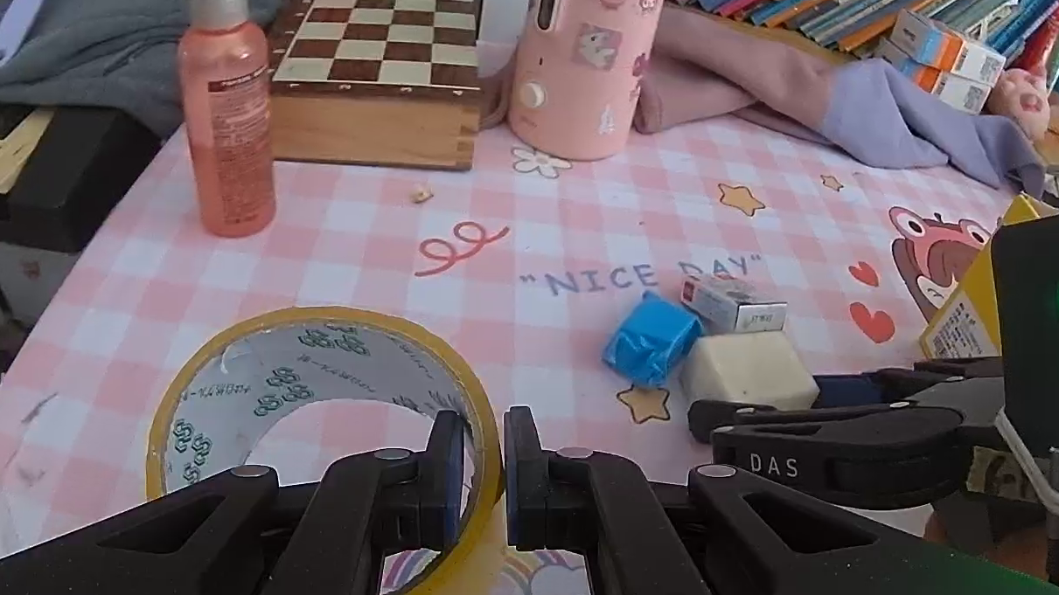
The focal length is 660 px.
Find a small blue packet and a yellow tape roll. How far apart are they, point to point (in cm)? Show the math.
Small blue packet: pixel (660, 332), depth ~ 29.1 cm
Yellow tape roll: pixel (276, 363), depth ~ 16.0 cm
Difference in the image plane ~ 13.2 cm
Depth difference = 29.1 - 16.0 = 13.1 cm
Total distance = sqrt(difference in the image plane**2 + depth difference**2) = sqrt(13.2**2 + 13.1**2) = 18.6 cm
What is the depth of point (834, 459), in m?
0.164
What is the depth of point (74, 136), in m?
0.347
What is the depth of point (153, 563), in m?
0.063
